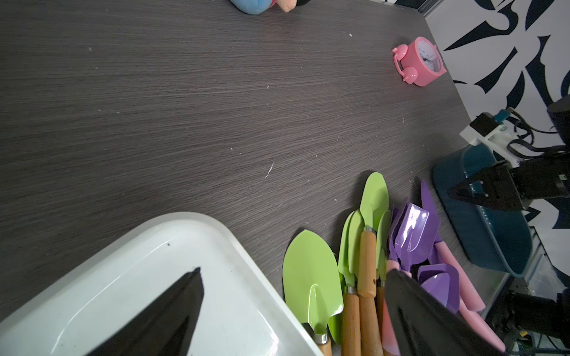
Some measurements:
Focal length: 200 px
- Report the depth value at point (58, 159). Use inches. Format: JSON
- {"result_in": 7.1}
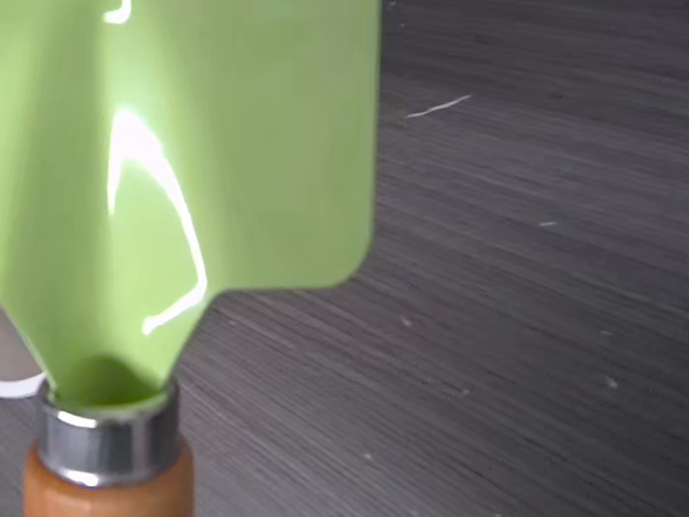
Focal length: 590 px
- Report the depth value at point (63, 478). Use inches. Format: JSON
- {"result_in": 2.5}
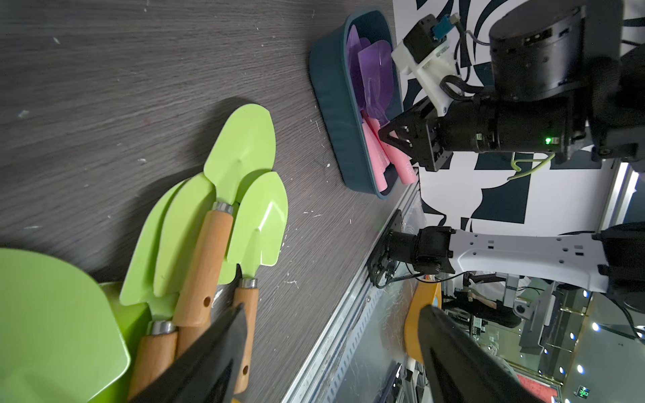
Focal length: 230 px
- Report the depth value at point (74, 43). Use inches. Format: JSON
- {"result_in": 5.1}
